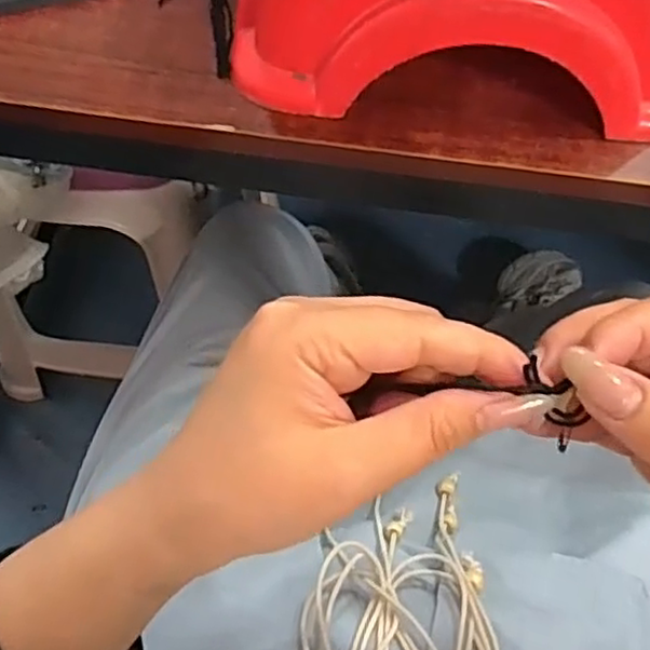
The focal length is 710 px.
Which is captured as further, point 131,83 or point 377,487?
point 131,83

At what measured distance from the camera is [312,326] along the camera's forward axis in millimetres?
188

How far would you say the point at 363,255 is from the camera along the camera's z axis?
117.2 centimetres

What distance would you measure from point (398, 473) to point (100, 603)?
96 mm

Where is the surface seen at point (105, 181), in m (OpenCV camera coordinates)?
(-0.220, -0.146, 0.702)

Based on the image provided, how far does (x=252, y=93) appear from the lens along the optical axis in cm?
37.2

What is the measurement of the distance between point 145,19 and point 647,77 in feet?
0.914

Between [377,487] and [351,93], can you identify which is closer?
[377,487]

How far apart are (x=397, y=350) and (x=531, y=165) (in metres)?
0.208

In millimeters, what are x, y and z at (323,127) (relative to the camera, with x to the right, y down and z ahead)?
(-1, -103, 361)

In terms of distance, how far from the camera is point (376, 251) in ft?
3.845

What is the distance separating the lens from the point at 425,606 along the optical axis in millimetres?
346

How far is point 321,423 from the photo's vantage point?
0.189 m

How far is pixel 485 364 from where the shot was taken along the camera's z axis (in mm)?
191

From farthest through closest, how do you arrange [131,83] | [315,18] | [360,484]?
[131,83], [315,18], [360,484]

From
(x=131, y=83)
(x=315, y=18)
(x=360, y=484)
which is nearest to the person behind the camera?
(x=360, y=484)

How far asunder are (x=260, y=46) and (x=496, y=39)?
4.88 inches

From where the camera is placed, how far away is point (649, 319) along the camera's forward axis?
19.6 cm

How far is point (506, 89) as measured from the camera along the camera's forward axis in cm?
38.4

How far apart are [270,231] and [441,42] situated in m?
0.322

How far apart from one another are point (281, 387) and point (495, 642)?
19.6 centimetres

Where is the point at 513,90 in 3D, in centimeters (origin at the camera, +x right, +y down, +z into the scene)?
(10.3, -13.0, 38.3)

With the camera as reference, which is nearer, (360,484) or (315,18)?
(360,484)
